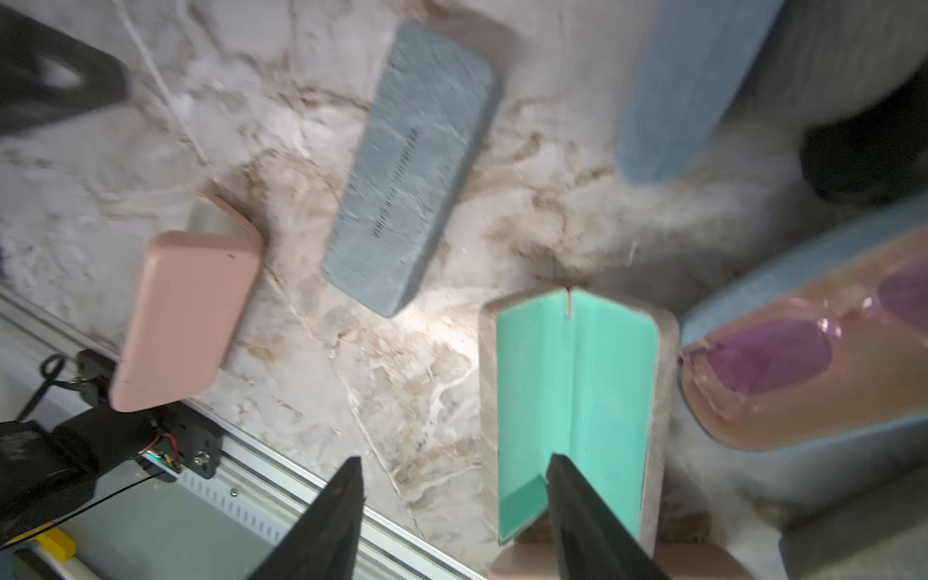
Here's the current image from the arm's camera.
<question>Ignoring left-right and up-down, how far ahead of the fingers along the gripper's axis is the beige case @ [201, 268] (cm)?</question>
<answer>14.7 cm.</answer>
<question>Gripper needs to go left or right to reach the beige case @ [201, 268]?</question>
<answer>Left.</answer>
